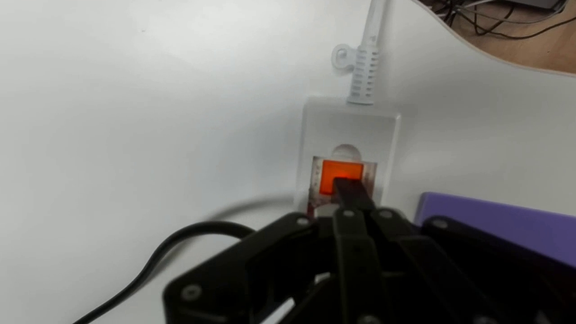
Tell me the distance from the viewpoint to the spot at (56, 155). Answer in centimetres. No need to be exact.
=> around 23 centimetres
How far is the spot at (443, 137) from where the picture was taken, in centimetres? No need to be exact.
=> around 20 centimetres
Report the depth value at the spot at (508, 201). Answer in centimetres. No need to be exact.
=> around 21 centimetres
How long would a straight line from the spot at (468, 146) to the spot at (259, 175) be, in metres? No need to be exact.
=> around 0.13 metres
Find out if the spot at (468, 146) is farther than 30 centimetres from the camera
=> no
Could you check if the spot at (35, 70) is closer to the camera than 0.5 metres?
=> yes
